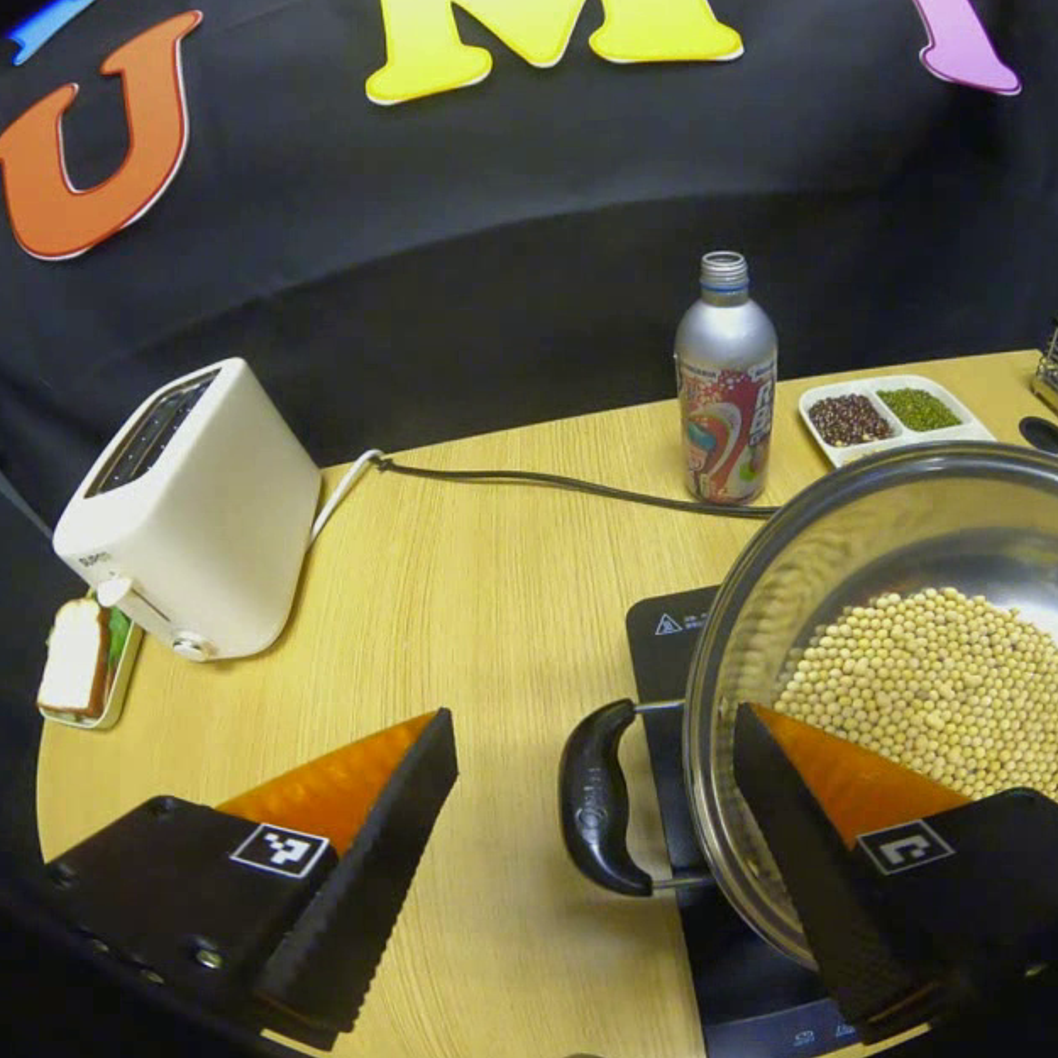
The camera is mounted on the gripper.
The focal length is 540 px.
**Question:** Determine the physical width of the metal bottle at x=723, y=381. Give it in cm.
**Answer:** 5.2 centimeters

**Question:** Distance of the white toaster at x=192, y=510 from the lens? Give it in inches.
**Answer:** 9.5 inches

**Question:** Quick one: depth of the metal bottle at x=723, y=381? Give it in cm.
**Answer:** 26.2 centimeters

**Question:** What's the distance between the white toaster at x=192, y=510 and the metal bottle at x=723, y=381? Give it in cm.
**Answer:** 30.2 centimeters

